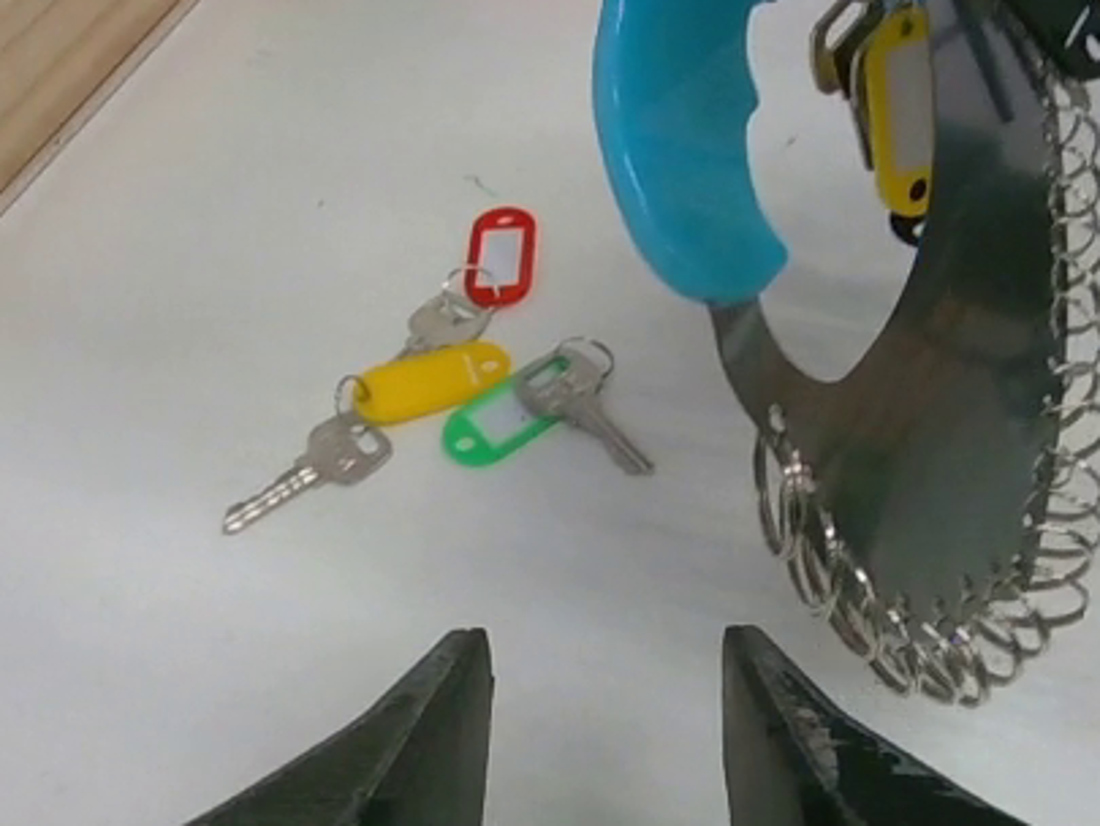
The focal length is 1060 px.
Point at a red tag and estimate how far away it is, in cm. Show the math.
Location: (503, 235)
Endpoints: (467, 255), (534, 260)
Size in pixels = √((534 - 467)² + (260 - 255)²) = 67 px
Actual size ≈ 2.3 cm
Distance from the camera = focal length · actual size / size in pixels = 1060 · 2.3 / 67 = 36.4 cm
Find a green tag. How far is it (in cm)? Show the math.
Location: (479, 433)
Endpoints: (449, 455), (523, 406)
Size in pixels = √((523 - 449)² + (455 - 406)²) = 89 px
Actual size ≈ 2.6 cm
Distance from the camera = focal length · actual size / size in pixels = 1060 · 2.6 / 89 = 31.0 cm
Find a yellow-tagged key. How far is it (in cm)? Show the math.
Location: (444, 379)
Endpoints: (355, 403), (510, 361)
Size in pixels = √((510 - 355)² + (403 - 361)²) = 161 px
Actual size ≈ 4.8 cm
Distance from the camera = focal length · actual size / size in pixels = 1060 · 4.8 / 161 = 31.6 cm
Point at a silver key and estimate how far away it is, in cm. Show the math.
Location: (346, 446)
Endpoints: (223, 519), (379, 430)
Size in pixels = √((379 - 223)² + (519 - 430)²) = 180 px
Actual size ≈ 5.1 cm
Distance from the camera = focal length · actual size / size in pixels = 1060 · 5.1 / 180 = 30.0 cm
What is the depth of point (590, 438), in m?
0.307
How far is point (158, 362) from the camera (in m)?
0.341
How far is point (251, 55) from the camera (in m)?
0.439
